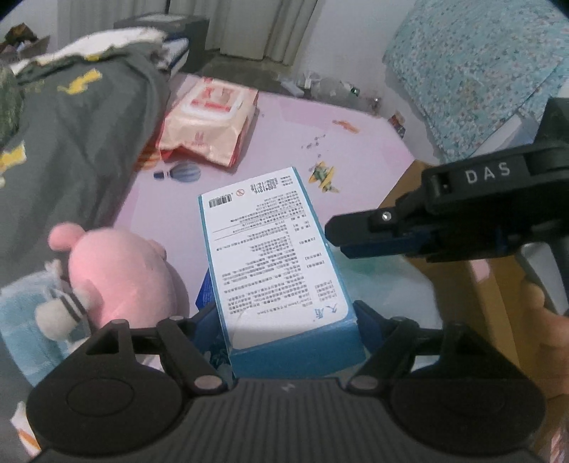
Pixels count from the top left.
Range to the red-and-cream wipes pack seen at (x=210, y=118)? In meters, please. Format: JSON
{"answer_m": 0.305}

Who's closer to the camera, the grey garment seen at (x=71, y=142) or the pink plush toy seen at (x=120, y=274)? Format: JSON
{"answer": "pink plush toy"}

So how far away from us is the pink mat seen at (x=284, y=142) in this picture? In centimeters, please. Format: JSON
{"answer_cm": 40.8}

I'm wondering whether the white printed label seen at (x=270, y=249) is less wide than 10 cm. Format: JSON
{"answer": true}

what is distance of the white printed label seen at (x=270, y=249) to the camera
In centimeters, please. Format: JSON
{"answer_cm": 14.0}

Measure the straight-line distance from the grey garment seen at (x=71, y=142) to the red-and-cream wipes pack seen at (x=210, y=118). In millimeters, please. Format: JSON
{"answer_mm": 178}

